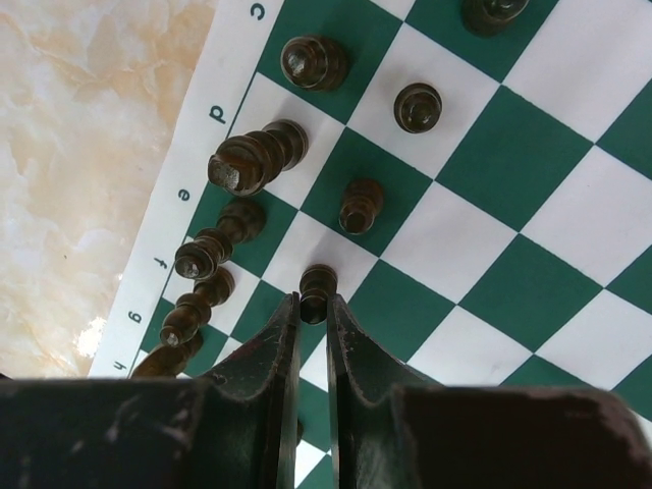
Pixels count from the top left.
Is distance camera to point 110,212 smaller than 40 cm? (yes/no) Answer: Yes
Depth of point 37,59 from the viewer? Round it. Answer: About 15 cm from the camera.
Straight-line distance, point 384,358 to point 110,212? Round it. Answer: Just about 14 cm.
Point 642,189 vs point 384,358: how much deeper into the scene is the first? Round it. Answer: Point 642,189 is 4 cm farther back.
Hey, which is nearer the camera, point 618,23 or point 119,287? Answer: The nearer one is point 618,23.
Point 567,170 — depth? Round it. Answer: I'd say 13 cm.
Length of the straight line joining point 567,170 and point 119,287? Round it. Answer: Approximately 19 cm.
